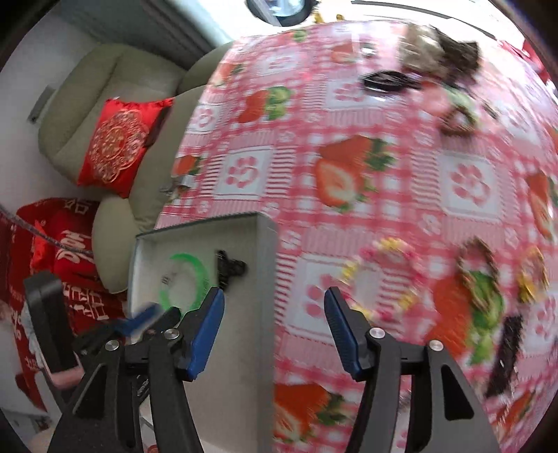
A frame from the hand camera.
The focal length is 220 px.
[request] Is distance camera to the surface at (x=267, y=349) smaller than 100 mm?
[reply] No
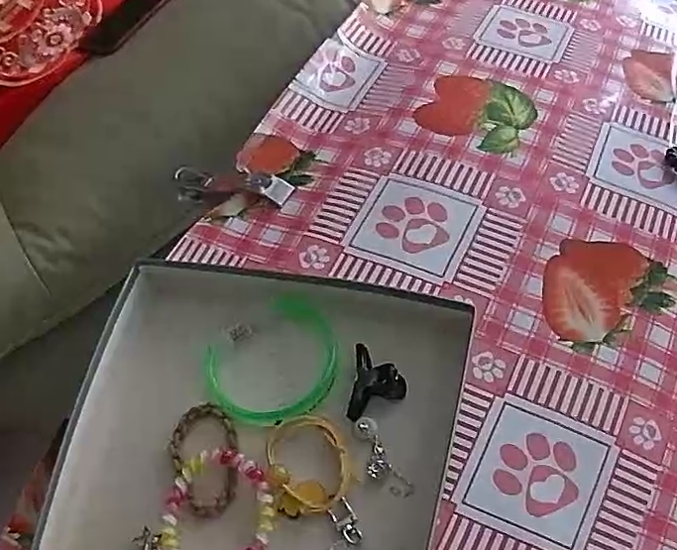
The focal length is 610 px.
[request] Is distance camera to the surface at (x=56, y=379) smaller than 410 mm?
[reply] No
